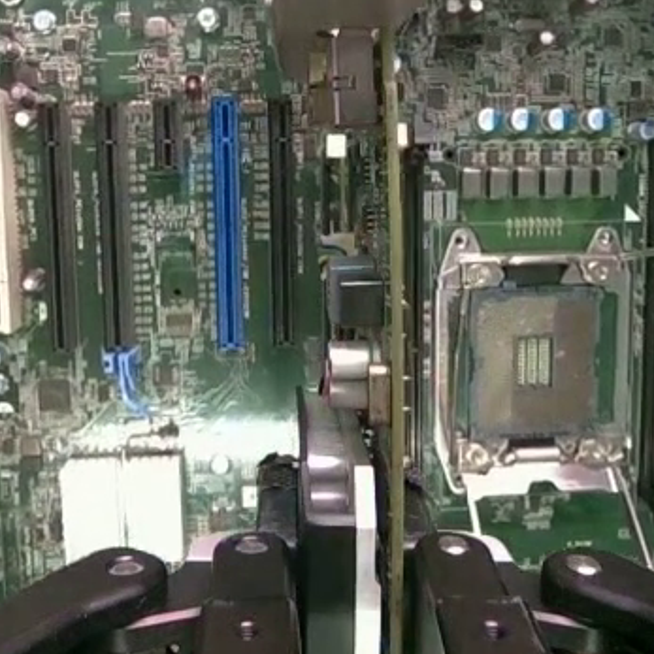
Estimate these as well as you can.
<question>In the picture, is moving to the CPU socket from the centre a move away from or towards the left edge?</question>
<answer>Away from.</answer>
<question>Splitting the image down the middle, would the left piece hold less or more of the CPU socket than the right piece?</question>
<answer>Less.</answer>
